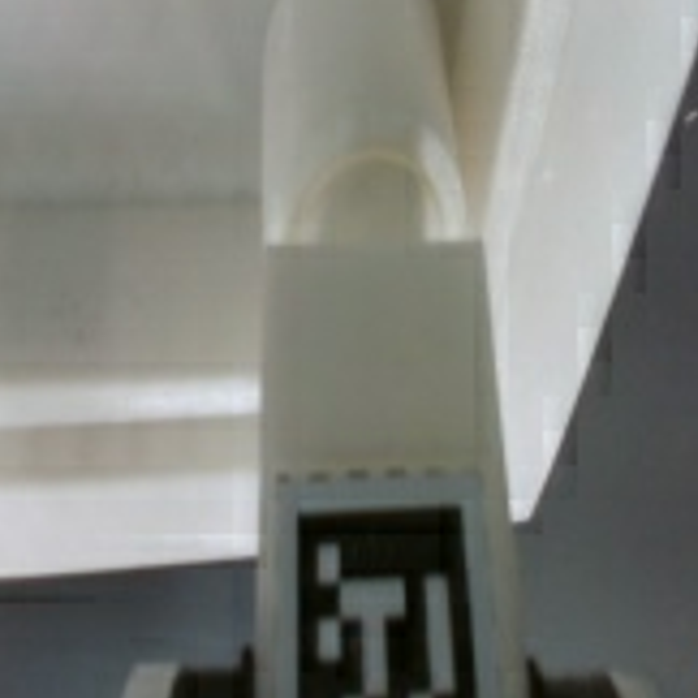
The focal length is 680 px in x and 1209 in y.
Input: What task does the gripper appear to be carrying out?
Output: Handling a pale, rigid part
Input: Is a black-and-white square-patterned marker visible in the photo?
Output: Yes, partly visible
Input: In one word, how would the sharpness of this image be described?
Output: Blurry
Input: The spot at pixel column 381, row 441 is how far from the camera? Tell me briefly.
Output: I'd estimate 3.1 in.
